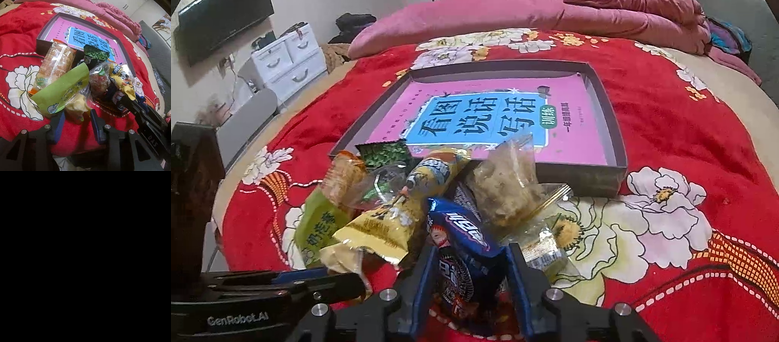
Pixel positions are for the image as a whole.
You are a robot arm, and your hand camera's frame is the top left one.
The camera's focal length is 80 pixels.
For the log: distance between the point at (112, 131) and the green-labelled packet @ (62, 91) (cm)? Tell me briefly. Roughly 6.9 cm.
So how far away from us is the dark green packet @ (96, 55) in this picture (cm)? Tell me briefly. Somewhere near 13.3 cm.
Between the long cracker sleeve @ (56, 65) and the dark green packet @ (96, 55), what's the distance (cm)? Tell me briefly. Looks like 6.9 cm.
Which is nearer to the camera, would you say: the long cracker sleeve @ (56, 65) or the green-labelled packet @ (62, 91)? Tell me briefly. Going with the green-labelled packet.
